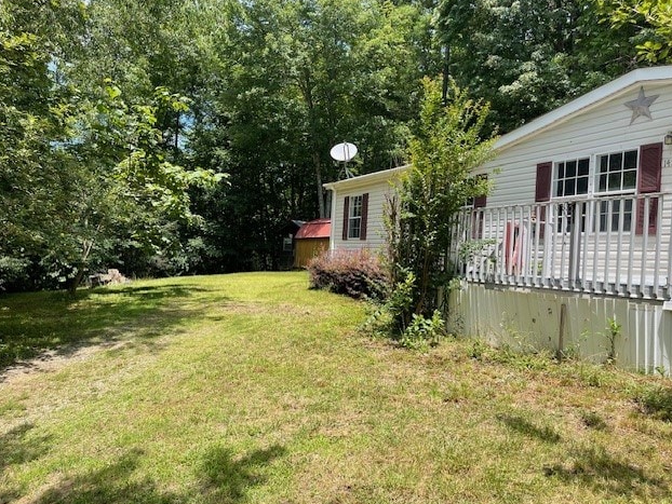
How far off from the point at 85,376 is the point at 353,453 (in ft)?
12.1

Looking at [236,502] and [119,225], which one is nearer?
[236,502]

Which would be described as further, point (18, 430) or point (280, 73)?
point (280, 73)

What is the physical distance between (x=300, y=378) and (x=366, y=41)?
19.6 metres

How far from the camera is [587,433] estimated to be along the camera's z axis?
125 inches

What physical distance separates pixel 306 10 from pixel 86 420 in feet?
67.2

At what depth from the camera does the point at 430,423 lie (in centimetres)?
345

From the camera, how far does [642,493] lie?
97.3 inches

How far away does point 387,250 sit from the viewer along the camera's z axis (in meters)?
6.35

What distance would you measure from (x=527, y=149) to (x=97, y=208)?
25.8 ft

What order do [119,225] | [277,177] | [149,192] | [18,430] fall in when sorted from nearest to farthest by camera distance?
1. [18,430]
2. [149,192]
3. [119,225]
4. [277,177]

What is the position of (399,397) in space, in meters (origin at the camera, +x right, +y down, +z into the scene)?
(0.56, 1.29, 3.99)

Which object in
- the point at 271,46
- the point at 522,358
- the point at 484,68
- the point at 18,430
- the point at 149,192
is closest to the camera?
the point at 18,430

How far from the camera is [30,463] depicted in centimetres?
327

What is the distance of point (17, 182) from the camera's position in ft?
19.1

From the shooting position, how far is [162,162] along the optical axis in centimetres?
914

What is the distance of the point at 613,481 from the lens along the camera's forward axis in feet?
8.52

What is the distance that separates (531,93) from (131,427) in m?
15.1

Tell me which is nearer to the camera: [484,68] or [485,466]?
[485,466]

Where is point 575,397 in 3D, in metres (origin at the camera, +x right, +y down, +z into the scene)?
(2.00, 1.22, 3.77)

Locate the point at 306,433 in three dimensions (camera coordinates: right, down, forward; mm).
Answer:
(-222, 1359, 3388)

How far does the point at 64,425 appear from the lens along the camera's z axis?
153 inches

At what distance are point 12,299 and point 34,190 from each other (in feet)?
24.7
